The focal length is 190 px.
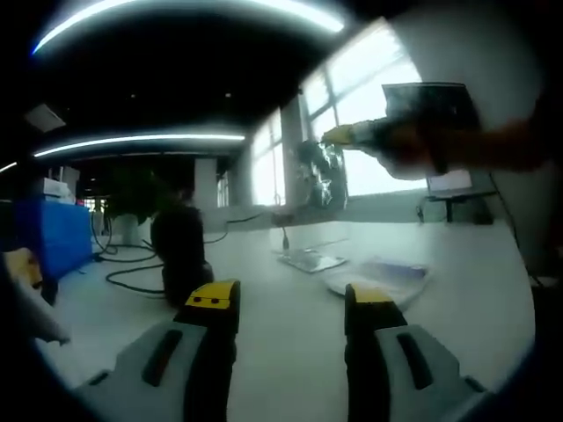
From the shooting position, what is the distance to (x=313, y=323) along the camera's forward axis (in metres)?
0.177

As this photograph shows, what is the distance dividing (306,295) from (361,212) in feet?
5.333

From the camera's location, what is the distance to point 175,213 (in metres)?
0.205

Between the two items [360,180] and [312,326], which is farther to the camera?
[360,180]

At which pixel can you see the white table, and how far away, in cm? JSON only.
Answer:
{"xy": [289, 352], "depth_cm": 12.9}

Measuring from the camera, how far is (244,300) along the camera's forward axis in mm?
253

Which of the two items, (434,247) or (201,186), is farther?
(201,186)

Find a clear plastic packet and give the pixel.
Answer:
[380, 277]

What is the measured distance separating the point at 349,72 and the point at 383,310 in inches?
87.09

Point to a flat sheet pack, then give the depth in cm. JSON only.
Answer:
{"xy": [310, 260], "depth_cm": 45.0}

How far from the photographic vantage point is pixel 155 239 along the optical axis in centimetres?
19.0

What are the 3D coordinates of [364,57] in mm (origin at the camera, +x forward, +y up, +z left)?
(1317, 1561, -791)

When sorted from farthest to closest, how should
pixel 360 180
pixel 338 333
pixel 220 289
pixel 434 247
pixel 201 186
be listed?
pixel 201 186 → pixel 360 180 → pixel 434 247 → pixel 338 333 → pixel 220 289

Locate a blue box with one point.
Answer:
(61, 232)

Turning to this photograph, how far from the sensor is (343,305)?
209mm

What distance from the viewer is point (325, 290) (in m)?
0.267

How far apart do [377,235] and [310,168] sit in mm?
490

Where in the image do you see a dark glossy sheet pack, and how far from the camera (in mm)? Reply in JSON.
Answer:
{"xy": [323, 171], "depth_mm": 298}

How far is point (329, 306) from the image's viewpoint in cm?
21.2

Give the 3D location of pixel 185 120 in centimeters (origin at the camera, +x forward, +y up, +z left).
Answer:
(265.2, 157.4, 179.9)

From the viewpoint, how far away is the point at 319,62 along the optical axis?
1869 mm

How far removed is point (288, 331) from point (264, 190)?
3.603m
